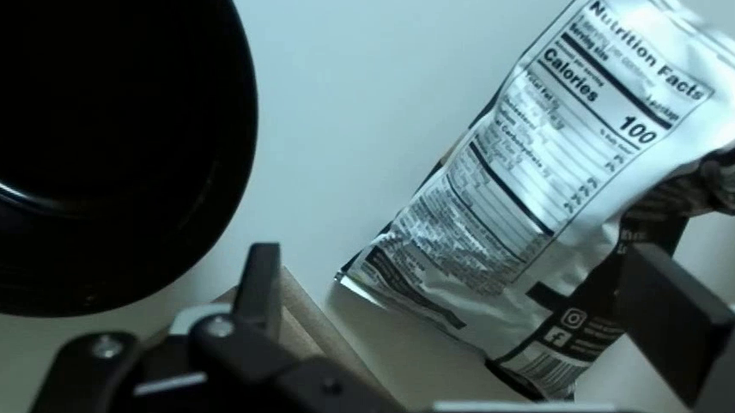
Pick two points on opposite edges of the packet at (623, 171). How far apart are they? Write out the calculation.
Actual size ~ 14.7 cm
Opposite edges: (476, 346), (733, 41)
Size in the image = sqrt((733 - 476)**2 + (346 - 41)**2) = 399 px
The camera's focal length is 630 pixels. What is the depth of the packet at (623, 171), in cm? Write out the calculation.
Depth = focal length * actual size / size in the image = 630 * 14.7 / 399 = 23.2 cm
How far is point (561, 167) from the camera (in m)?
0.223
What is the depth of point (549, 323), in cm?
24.6
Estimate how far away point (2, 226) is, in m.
0.272
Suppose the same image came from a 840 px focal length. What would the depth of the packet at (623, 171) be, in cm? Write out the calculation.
Depth = focal length * actual size / size in the image = 840 * 14.7 / 399 = 30.9 cm
